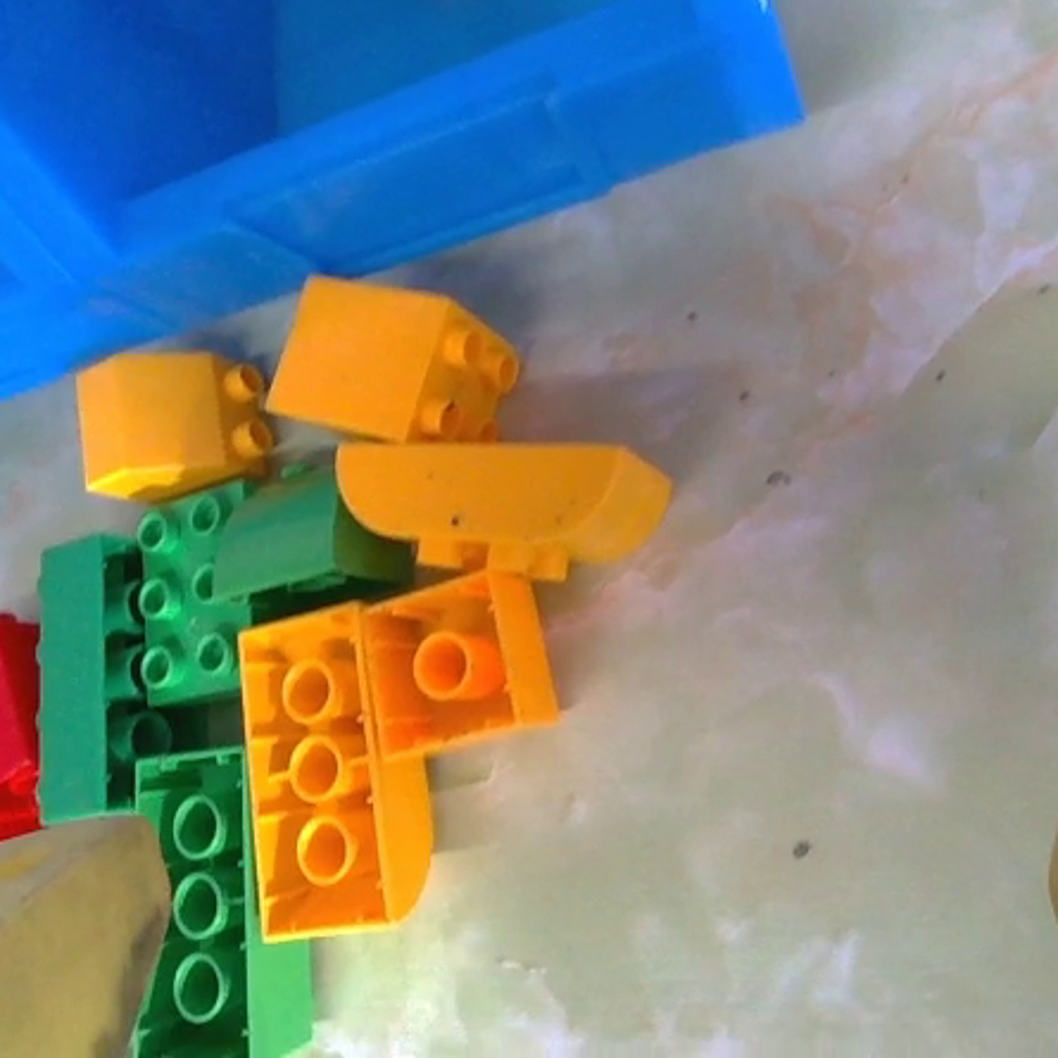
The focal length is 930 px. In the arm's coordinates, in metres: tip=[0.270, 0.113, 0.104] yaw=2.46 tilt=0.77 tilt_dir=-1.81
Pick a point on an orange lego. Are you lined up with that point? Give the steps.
Orange lego: pixel (393, 726)
Spot straight below the gripper: (795, 789)
Offset right in the image ≈ -0.075 m
Offset up in the image ≈ 0.013 m
Image right, in the arm's axes = (cos(yaw), sin(yaw)) = (cos(2.46), sin(2.46)) = (-0.777, 0.630)
Image up, in the arm's axes = (-sin(yaw), cos(yaw)) = (-0.630, -0.777)
Move = offset right × image right + offset up × image up = -0.075 × (-0.777, 0.630) + 0.013 × (-0.630, -0.777) = (0.050, -0.057) m
Goal = tip + move = (0.270, 0.113) + (0.050, -0.057) = (0.320, 0.056) m
Length of the move = √(0.050² + (-0.057)²) = 0.076 m
Lined up (within 0.02 m)? 0.076 ≥ 0.02, so no
